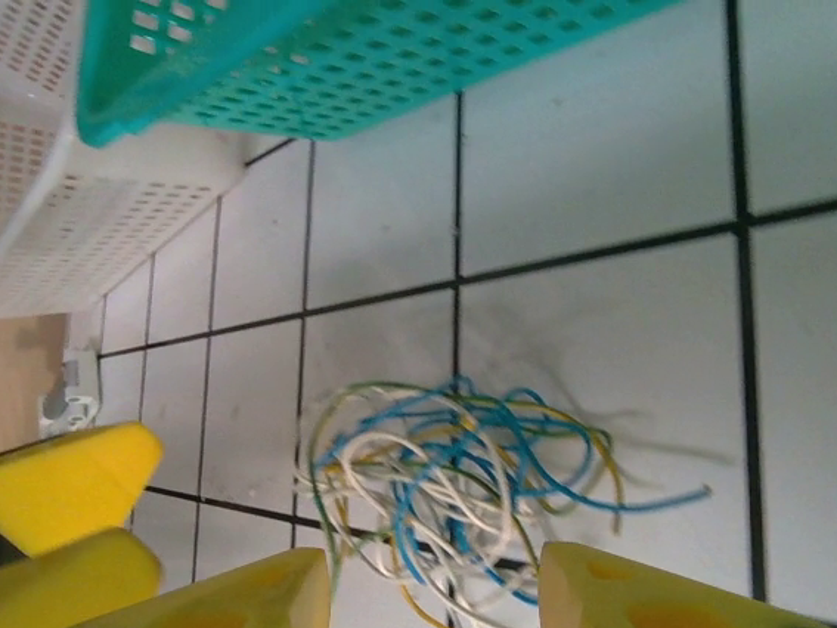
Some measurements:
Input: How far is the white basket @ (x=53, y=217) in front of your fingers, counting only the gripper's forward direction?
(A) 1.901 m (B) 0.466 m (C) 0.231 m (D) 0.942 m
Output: (C) 0.231 m
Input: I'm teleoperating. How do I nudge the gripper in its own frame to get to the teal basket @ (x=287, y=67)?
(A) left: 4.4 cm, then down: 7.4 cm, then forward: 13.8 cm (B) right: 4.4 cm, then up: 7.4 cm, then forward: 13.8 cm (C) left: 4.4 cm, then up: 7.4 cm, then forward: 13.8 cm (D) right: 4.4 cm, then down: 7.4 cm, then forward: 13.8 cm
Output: (C) left: 4.4 cm, then up: 7.4 cm, then forward: 13.8 cm
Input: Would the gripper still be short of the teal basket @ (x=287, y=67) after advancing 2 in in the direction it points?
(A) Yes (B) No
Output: (A) Yes
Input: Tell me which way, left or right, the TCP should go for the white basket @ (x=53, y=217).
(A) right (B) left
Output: (B) left
